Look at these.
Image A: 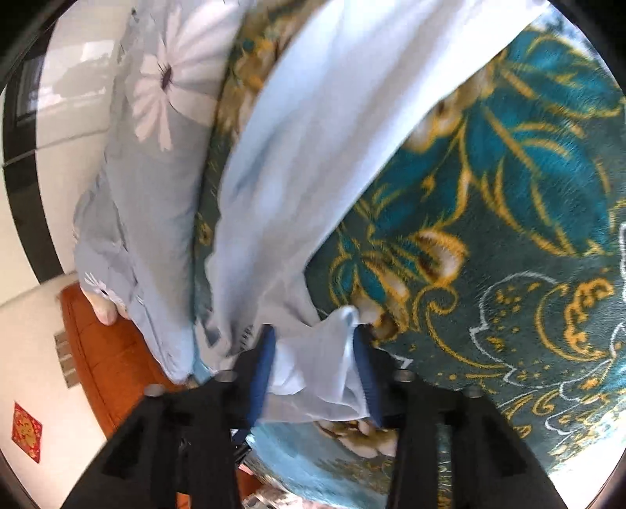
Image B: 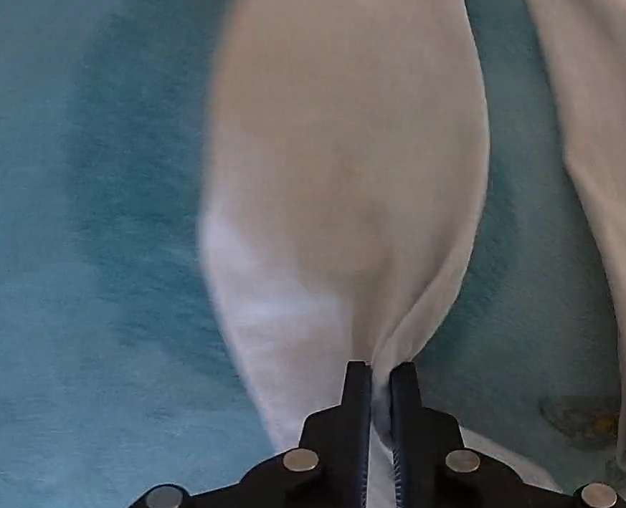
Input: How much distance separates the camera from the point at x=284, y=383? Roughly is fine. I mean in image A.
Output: 20 cm or so.
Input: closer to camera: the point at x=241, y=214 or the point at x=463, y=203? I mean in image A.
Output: It's the point at x=463, y=203.
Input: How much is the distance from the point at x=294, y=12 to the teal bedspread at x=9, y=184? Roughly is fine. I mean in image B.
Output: Roughly 14 cm.
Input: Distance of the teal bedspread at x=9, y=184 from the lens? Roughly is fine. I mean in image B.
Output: Maybe 16 cm.
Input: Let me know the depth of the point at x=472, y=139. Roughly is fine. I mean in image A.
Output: Around 8 cm.
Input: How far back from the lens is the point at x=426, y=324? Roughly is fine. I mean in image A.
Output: That's 13 cm.
